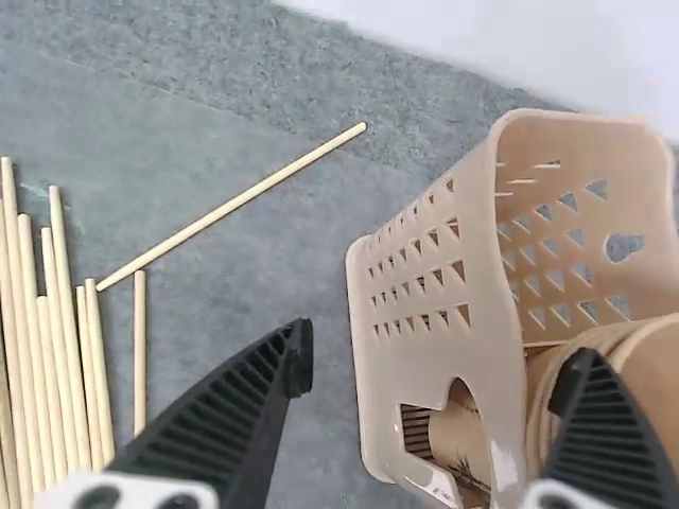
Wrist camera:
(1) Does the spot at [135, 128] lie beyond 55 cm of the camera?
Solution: No.
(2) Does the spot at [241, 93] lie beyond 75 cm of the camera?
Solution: No.
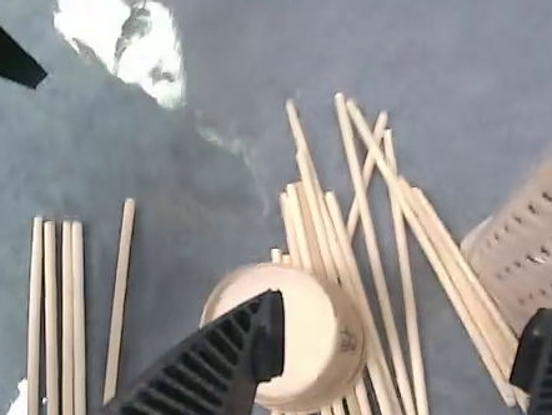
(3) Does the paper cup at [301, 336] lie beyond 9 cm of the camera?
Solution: Yes.
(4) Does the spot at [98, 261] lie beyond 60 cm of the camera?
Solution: No.
